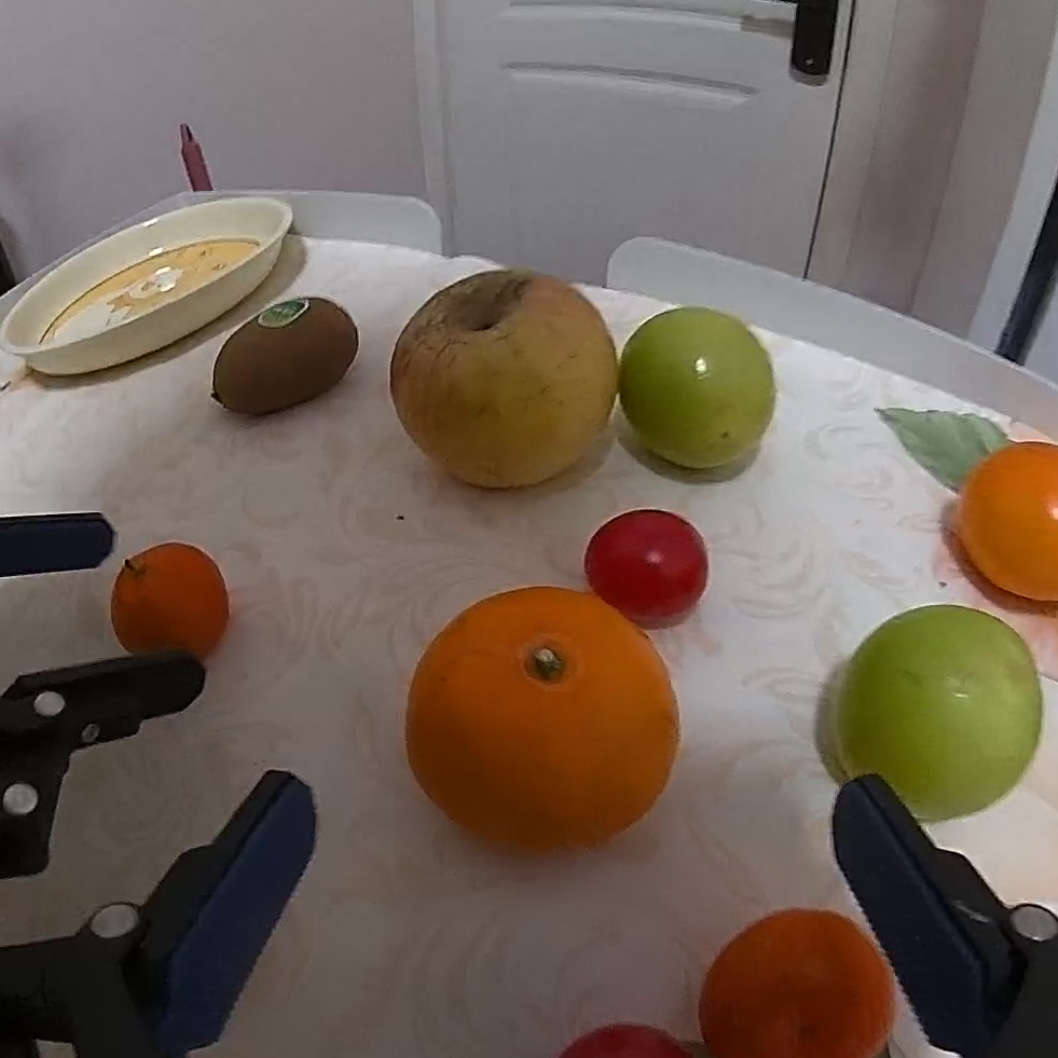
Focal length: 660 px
I'm about to grab the orange at (540, 708). How wide is it? Roughly is fine.
2 inches
Compute the norm of the vector from the orange at (540, 708) to the green apple at (696, 376). Roughly is fine.
5 inches
Which of the two, the orange at (540, 708) or the green apple at (696, 376), is further from the camera?
the green apple
